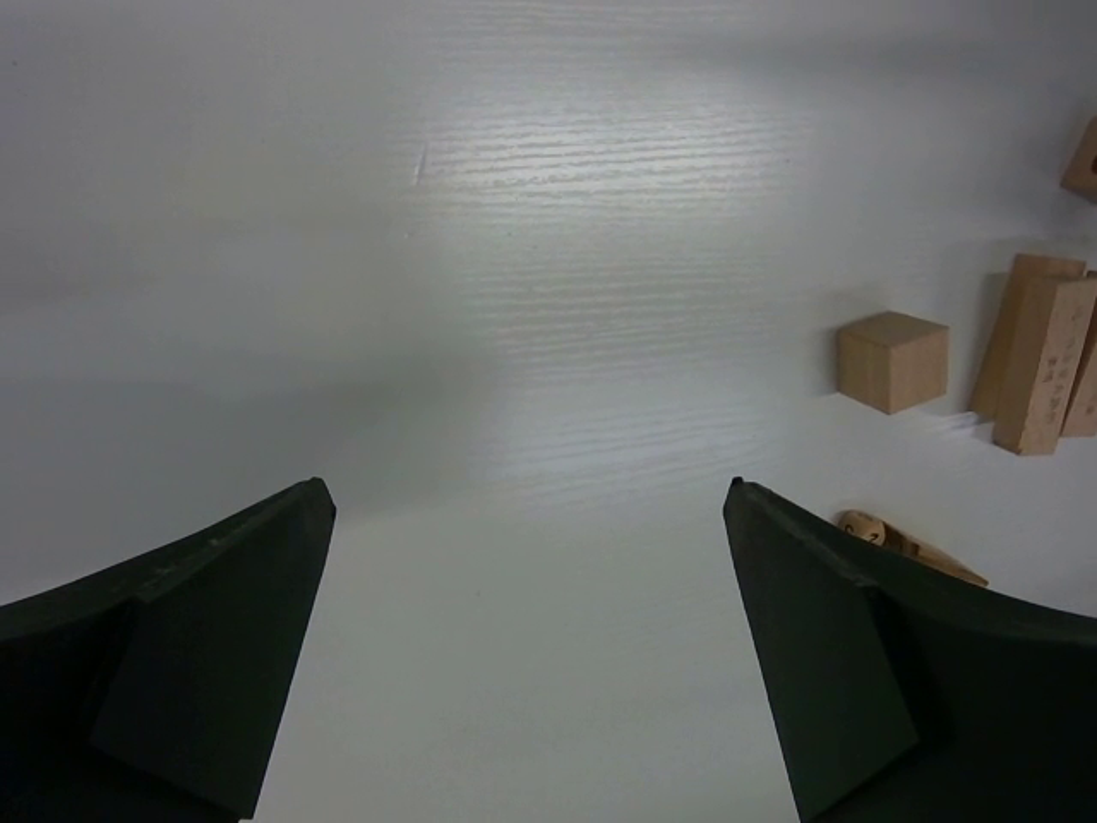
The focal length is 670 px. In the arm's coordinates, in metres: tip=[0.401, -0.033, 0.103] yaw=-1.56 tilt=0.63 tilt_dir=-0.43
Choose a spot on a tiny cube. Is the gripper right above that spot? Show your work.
Tiny cube: at (893, 355)
Spot straight below the gripper: (453, 387)
Error right in the picture ~ 0.164 m
Error up in the picture ~ 0.004 m
Picture right, in the arm's axes = (cos(yaw), sin(yaw)) = (cos(-1.56), sin(-1.56)) = (0.011, -1.000)
Picture up, in the arm's axes = (-sin(yaw), cos(yaw)) = (1.000, 0.011)
Move = error right * picture right + error up * picture up = 0.164 * (0.011, -1.000) + 0.004 * (1.000, 0.011) = (0.006, -0.164) m
Target = tip + move = (0.401, -0.033) + (0.006, -0.164) = (0.407, -0.197) m
Length of the move = sqrt(0.006**2 + (-0.164)**2) = 0.164 m
Lined up (within 0.02 m)? 0.164 >= 0.02, so no
